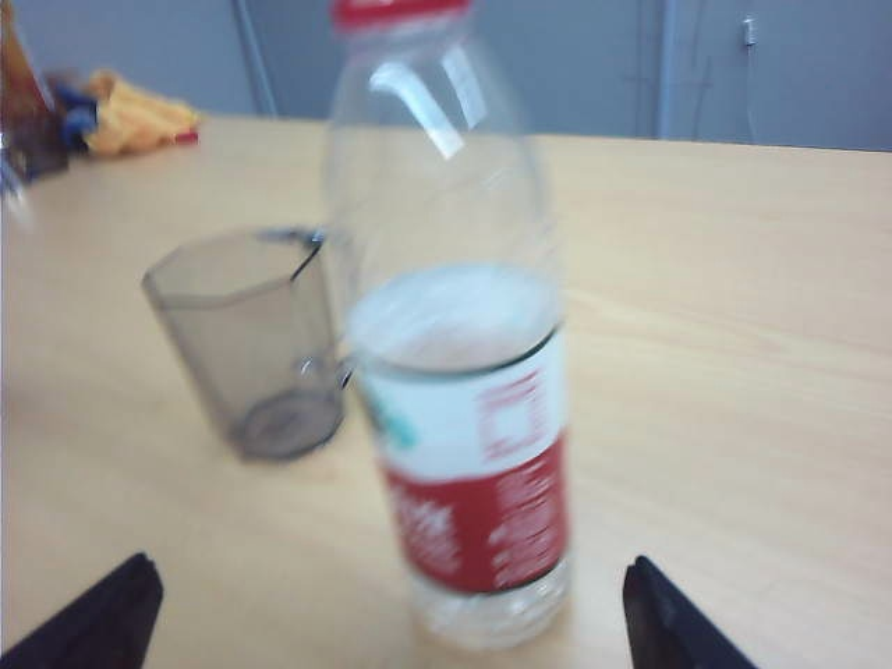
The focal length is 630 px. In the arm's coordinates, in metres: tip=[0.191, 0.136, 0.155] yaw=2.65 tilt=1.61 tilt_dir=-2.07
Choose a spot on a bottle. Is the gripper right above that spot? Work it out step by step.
Bottle: at (452, 349)
Going straight down, the gripper lands: below the picture
Gap right in the picture: about 0.008 m
Gap up in the picture: about 0.074 m
Picture right, in the arm's axes = (cos(yaw), sin(yaw)) = (cos(2.65), sin(2.65)) = (-0.882, 0.472)
Picture up, in the arm's axes = (-sin(yaw), cos(yaw)) = (-0.472, -0.882)
Move = gap right * picture right + gap up * picture up = 0.008 * (-0.882, 0.472) + 0.074 * (-0.472, -0.882) = (-0.042, -0.061) m
New position = tip + move = (0.191, 0.136) + (-0.042, -0.061) = (0.149, 0.075) m
Distance to move = sqrt((-0.042)^2 + (-0.061)^2) = 0.074 m
Lined up (within 0.02 m)? 0.074 >= 0.02, so no
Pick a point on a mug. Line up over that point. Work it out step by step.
Mug: at (258, 340)
Going straight down, the gripper lands: below the picture
Gap right in the picture: about -0.086 m
Gap up in the picture: about 0.179 m
Picture right, in the arm's axes = (cos(yaw), sin(yaw)) = (cos(2.65), sin(2.65)) = (-0.882, 0.472)
Picture up, in the arm's axes = (-sin(yaw), cos(yaw)) = (-0.472, -0.882)
Move = gap right * picture right + gap up * picture up = -0.086 * (-0.882, 0.472) + 0.179 * (-0.472, -0.882) = (-0.009, -0.198) m
New position = tip + move = (0.191, 0.136) + (-0.009, -0.198) = (0.182, -0.062) m
Distance to move = sqrt((-0.009)^2 + (-0.198)^2) = 0.198 m
Lined up before the move (within 0.02 m)? 0.198 >= 0.02, so no
